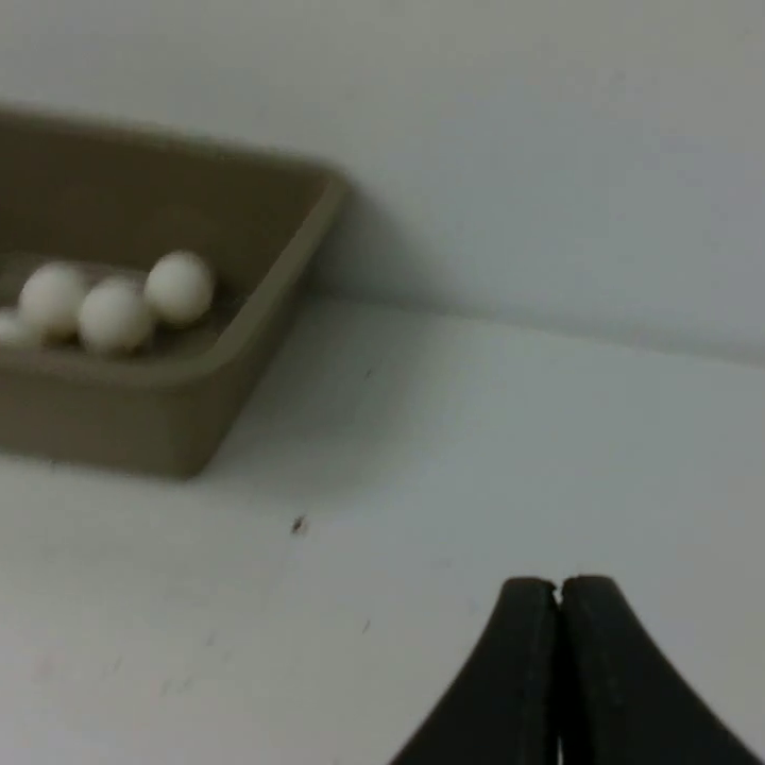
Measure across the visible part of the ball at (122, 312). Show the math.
Actual size ≈ 4.1 cm
Edge pixels: (79, 331), (146, 303)
Size in pixels = √((146 - 79)² + (331 - 303)²) = 73 px
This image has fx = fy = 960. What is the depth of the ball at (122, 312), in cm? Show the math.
Depth = focal length · actual size / size in pixels = 960 · 4.1 / 73 = 53.9 cm
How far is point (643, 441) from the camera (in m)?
0.580
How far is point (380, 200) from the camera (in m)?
0.627
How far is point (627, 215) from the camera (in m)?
0.610
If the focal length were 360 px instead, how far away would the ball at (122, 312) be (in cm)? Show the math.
Depth = focal length · actual size / size in pixels = 360 · 4.1 / 73 = 20.2 cm
